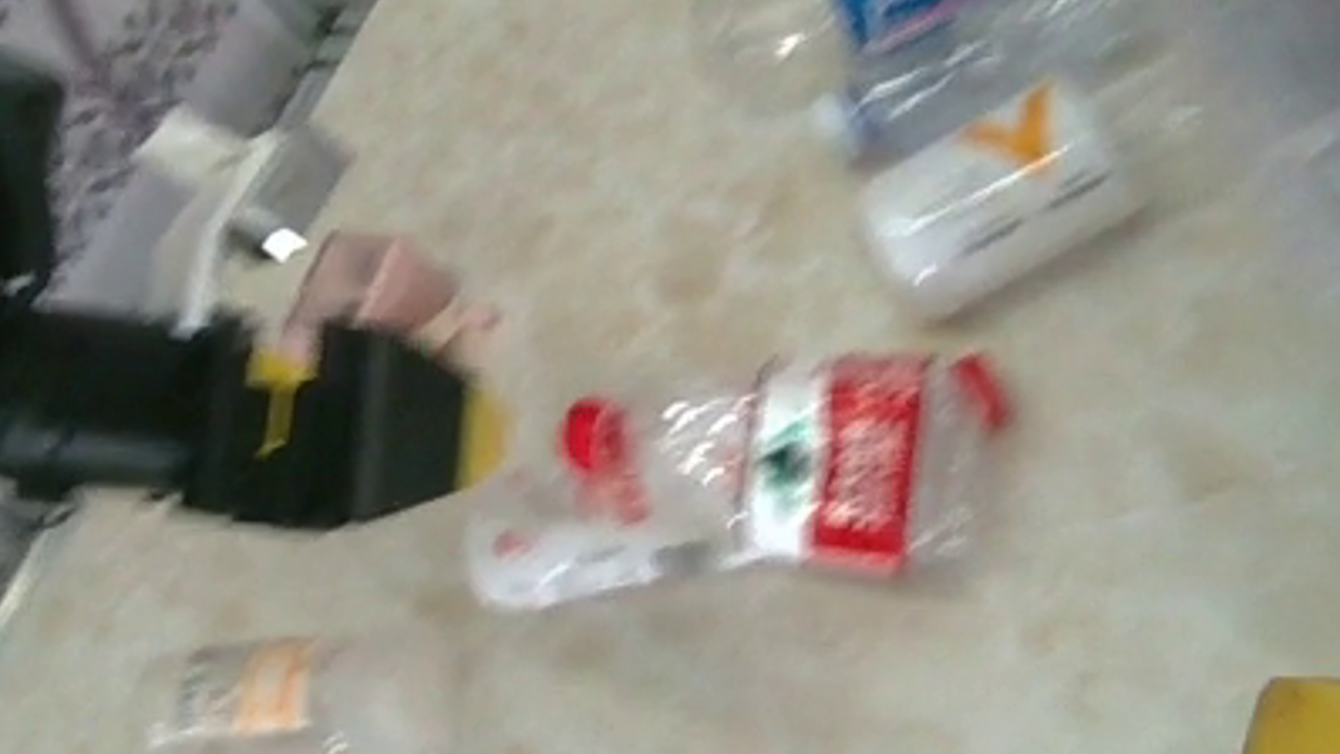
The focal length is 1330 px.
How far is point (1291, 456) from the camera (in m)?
0.479
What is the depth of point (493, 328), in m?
0.716
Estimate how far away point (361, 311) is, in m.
0.691
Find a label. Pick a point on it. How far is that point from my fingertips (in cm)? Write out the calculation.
Where the fingertips would meet: at (592, 746), depth ≈ 9.3 cm
Label: at (840, 425), depth ≈ 51.2 cm
Ahead = object depth − fingertip depth = 51.2 − 9.3 = 41.9 cm
Right of the fingertips ≈ 9.8 cm
Down from the fingertips ≈ 3.4 cm
Total distance = √(ahead² + right² + down²) = √(41.9² + 9.8² + 3.4²) = 43.2 cm
